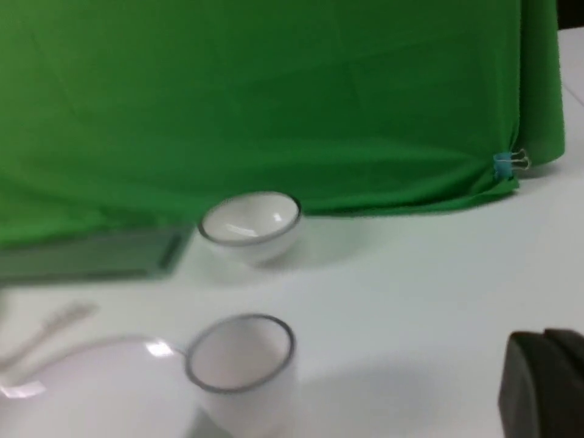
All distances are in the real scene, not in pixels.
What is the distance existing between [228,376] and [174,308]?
0.157 metres

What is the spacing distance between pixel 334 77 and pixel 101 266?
0.336m

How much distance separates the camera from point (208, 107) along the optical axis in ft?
2.136

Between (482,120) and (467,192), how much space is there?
0.090 m

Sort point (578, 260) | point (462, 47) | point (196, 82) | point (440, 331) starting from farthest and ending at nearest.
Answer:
point (196, 82) → point (462, 47) → point (578, 260) → point (440, 331)

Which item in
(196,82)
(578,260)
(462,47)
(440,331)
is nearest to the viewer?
(440,331)

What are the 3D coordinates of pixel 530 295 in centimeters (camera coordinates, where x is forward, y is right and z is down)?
(49.7, 22.1, 7.2)

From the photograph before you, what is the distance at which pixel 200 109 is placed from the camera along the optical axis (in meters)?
0.653

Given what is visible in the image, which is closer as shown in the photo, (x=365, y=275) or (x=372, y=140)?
(x=365, y=275)

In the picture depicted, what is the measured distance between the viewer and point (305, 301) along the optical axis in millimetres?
543

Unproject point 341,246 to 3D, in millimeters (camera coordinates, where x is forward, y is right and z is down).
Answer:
(613, 55, 31)

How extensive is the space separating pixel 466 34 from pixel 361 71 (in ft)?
0.389

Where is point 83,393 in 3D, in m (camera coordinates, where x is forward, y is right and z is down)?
(0.469, -0.170, 0.144)

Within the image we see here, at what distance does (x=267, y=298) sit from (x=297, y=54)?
0.879 feet

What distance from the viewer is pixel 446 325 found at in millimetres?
482

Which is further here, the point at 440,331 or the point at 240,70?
the point at 240,70

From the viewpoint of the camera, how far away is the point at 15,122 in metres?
0.684

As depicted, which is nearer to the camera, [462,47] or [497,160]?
[462,47]

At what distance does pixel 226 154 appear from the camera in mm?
679

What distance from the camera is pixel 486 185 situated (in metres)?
0.658

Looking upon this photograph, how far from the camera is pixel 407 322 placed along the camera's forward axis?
0.494 meters

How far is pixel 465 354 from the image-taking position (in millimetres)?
451

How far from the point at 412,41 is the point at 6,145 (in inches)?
19.45
